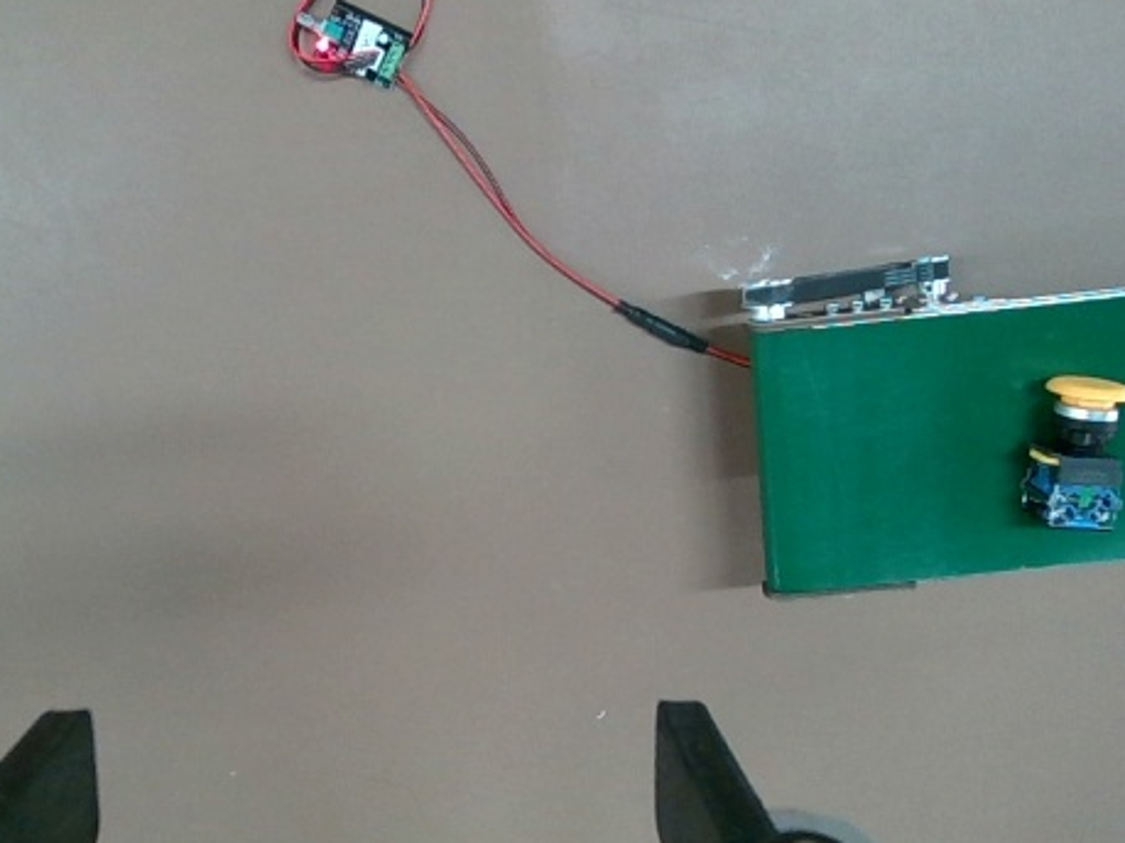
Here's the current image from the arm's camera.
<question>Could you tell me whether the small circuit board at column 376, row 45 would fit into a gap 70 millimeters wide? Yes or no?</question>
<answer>yes</answer>
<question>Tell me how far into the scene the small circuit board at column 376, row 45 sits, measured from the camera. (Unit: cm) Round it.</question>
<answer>roughly 55 centimeters</answer>
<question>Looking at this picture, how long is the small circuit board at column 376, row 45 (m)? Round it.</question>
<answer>roughly 0.05 meters</answer>
